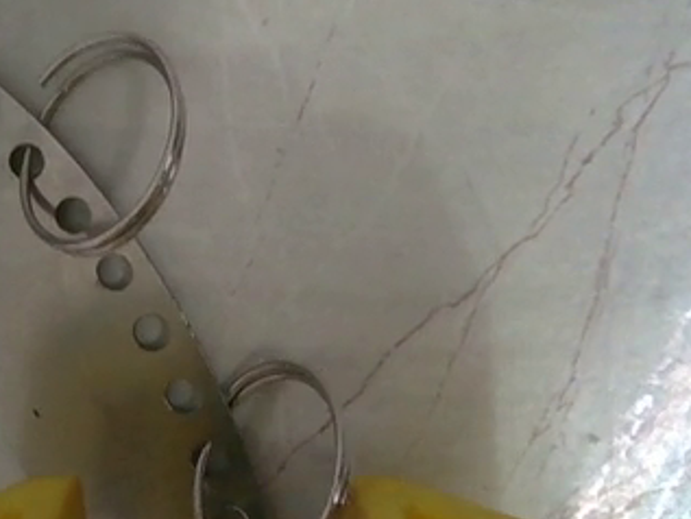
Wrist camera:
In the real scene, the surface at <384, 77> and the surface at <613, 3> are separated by 25 millimeters, point to point.
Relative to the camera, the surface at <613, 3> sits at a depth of 94 millimeters.
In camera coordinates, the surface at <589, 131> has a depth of 96 millimeters.
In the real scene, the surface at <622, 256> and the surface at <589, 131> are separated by 14 millimeters, point to point.
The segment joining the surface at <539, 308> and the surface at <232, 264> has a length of 34 millimeters.
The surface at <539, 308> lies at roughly 99 millimeters from the camera.
